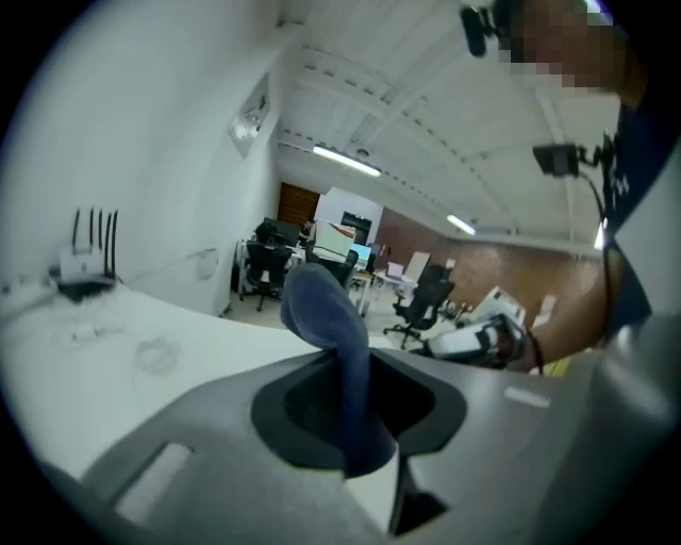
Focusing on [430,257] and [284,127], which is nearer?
[284,127]

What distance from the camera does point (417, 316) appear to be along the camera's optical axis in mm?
1776

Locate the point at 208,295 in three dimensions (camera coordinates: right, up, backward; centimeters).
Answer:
(-112.6, -20.2, -103.9)

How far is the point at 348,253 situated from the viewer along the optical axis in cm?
147.8

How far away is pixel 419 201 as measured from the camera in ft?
12.079

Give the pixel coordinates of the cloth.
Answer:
[325,309]

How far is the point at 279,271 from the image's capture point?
187.1cm

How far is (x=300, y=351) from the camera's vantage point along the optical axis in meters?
0.369

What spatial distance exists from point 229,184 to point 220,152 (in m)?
0.313

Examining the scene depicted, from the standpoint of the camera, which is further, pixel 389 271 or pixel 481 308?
pixel 389 271

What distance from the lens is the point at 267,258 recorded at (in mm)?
1639

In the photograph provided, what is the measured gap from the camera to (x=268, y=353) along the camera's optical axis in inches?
12.82

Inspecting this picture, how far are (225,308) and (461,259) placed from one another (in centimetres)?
586.3

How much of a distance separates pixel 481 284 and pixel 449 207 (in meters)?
2.349

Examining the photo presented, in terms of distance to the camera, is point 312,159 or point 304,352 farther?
point 312,159

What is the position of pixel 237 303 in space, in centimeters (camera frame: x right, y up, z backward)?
(-141.7, -43.3, -179.7)

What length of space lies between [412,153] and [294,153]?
2.363 metres

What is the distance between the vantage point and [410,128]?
1545mm
